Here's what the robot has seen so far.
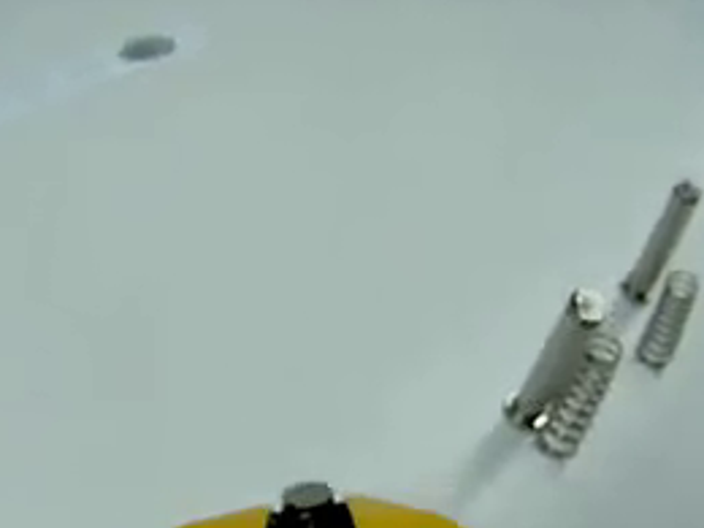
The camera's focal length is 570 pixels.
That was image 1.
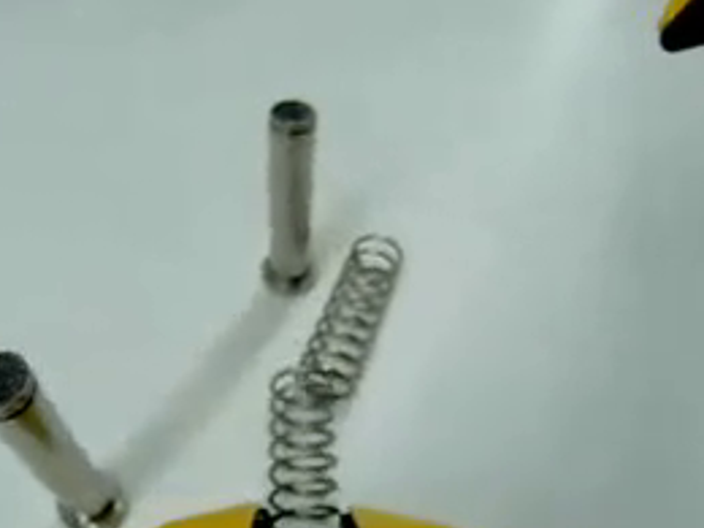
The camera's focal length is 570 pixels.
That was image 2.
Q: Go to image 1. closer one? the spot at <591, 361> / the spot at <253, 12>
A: spot at <591, 361>
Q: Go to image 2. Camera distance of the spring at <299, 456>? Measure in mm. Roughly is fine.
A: 133
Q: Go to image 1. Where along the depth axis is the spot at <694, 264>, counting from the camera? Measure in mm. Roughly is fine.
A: 250
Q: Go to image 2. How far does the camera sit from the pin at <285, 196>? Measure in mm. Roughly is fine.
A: 144
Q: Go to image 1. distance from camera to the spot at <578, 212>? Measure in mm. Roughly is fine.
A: 268
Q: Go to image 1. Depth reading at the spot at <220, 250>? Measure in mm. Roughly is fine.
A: 232
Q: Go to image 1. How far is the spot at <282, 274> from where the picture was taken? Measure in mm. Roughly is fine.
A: 225
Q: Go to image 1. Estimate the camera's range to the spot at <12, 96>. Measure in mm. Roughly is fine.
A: 314
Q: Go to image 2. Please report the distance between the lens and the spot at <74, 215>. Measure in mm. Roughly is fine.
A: 183
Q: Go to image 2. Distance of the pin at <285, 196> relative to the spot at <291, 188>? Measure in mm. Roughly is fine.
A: 3
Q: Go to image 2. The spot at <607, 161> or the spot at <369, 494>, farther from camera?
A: spot at <607, 161>
